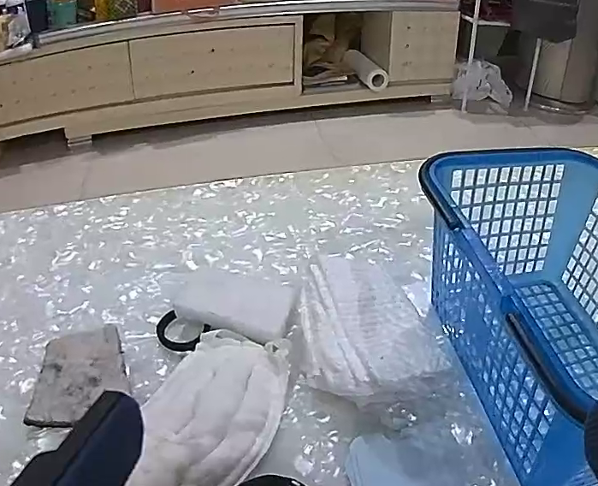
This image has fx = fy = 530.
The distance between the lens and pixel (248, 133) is 67.3in.
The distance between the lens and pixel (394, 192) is 23.8in.
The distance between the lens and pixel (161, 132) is 68.5in.
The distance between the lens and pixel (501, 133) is 68.9in.
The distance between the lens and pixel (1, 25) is 52.4in.
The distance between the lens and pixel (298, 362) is 16.0in.
